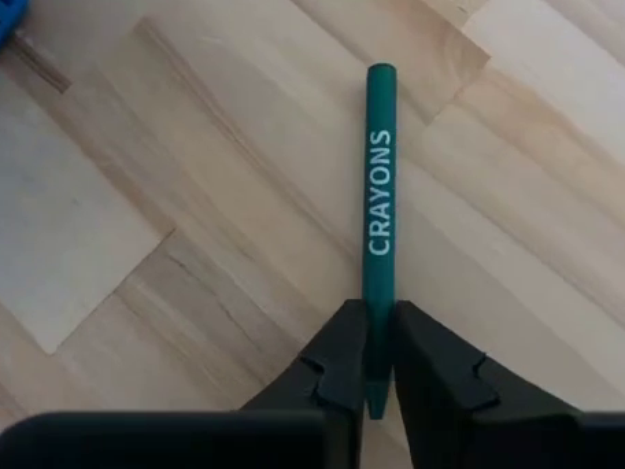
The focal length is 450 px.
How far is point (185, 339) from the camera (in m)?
0.109
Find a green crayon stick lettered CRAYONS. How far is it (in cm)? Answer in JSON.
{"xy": [377, 210], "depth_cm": 10.7}
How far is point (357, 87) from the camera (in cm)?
11.8
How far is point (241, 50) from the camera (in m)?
0.120
